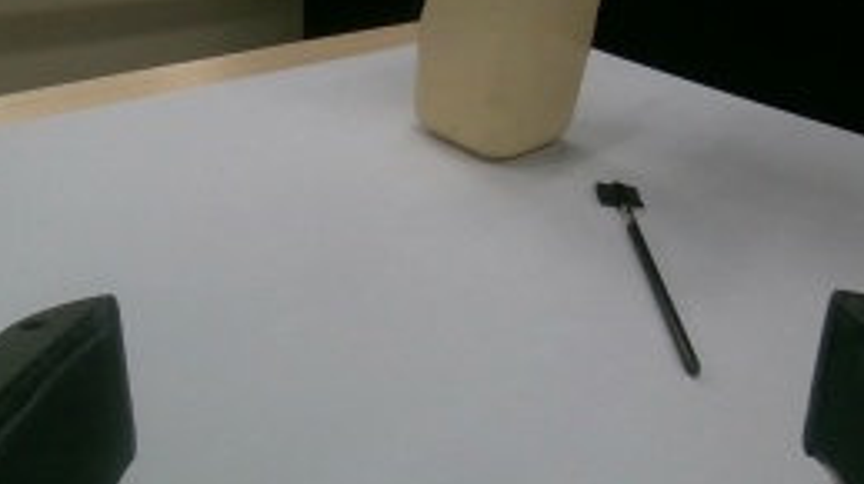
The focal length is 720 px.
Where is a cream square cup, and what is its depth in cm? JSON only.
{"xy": [508, 25], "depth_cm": 38.3}
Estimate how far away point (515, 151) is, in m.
0.429
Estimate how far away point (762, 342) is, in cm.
30.7
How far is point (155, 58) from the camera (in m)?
1.631
